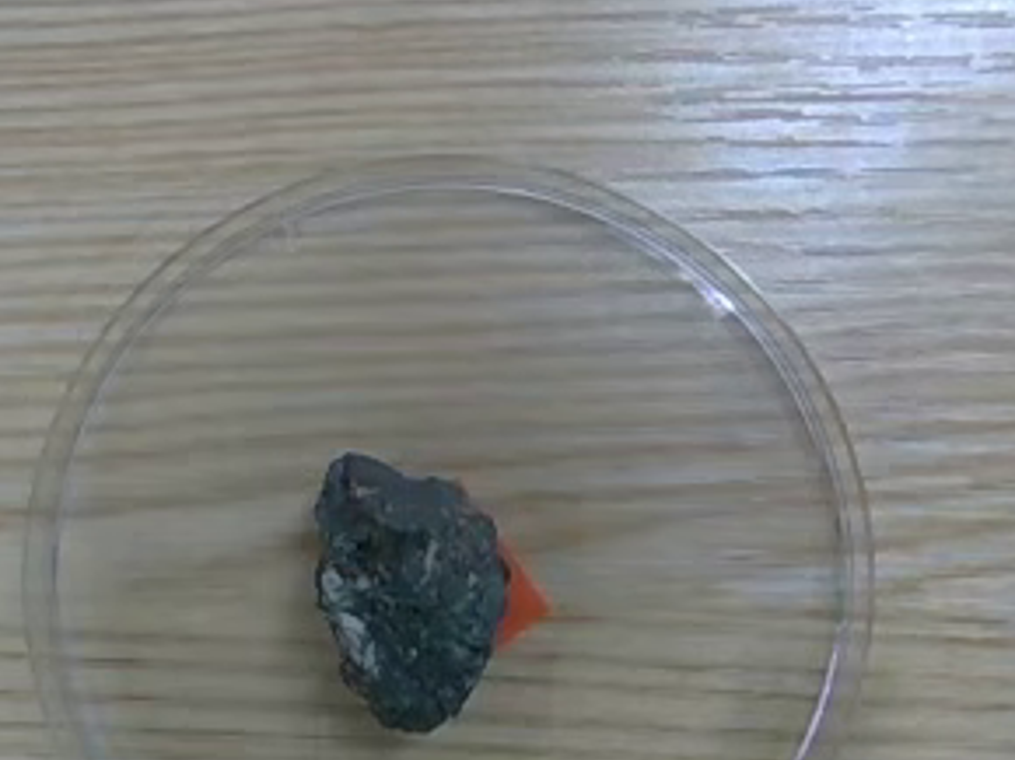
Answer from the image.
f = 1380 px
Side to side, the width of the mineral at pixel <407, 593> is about 0.8 inches.
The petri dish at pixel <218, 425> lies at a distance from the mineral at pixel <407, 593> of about 1.3 inches.
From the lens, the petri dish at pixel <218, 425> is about 6.2 inches away.
